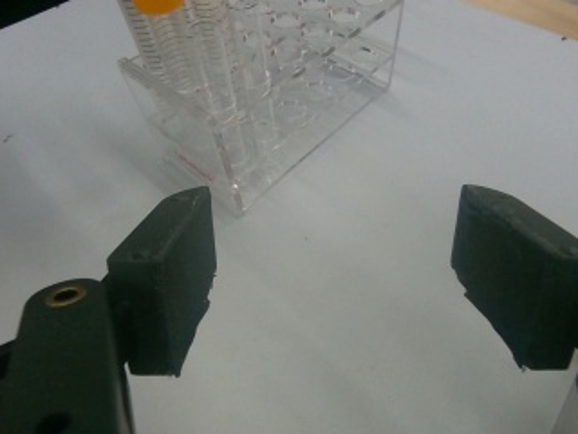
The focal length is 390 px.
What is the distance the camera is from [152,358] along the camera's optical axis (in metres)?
0.077

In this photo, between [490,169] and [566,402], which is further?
[490,169]

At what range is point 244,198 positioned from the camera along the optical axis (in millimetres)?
230

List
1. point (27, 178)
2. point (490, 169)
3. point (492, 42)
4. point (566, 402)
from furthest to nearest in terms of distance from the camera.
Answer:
point (492, 42), point (27, 178), point (490, 169), point (566, 402)

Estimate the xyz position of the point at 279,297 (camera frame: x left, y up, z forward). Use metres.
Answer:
(0.005, -0.042, 0.206)

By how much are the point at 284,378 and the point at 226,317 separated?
43 millimetres

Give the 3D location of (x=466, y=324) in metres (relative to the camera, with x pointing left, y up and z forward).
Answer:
(-0.088, -0.053, 0.189)

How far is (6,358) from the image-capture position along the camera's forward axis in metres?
0.064

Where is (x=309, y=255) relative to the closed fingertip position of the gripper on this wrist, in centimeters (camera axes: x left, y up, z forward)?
(0.2, -1.3, 10.6)

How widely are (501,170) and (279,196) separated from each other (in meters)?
0.141

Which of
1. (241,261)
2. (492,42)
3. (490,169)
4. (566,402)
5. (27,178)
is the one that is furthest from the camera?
(492,42)

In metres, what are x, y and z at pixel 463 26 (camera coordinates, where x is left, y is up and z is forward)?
(-0.152, 0.166, 0.333)

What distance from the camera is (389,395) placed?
0.573ft

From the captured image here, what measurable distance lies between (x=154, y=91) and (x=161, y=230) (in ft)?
0.479

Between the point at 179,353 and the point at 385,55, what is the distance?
0.247 meters

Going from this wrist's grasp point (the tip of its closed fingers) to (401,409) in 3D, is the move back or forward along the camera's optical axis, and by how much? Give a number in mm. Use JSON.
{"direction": "forward", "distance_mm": 59}

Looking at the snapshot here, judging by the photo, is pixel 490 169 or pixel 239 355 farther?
pixel 490 169

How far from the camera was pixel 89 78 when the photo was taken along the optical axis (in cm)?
32.5

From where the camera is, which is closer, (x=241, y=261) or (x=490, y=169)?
(x=241, y=261)

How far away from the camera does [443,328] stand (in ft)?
0.621

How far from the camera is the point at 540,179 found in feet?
0.770

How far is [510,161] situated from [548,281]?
203mm

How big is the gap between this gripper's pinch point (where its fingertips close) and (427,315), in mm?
107

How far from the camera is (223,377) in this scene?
0.186 metres

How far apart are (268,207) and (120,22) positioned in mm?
265

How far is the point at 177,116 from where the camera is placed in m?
0.201

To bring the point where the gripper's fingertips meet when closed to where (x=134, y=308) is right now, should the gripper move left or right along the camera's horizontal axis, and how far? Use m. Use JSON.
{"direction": "left", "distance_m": 0.043}
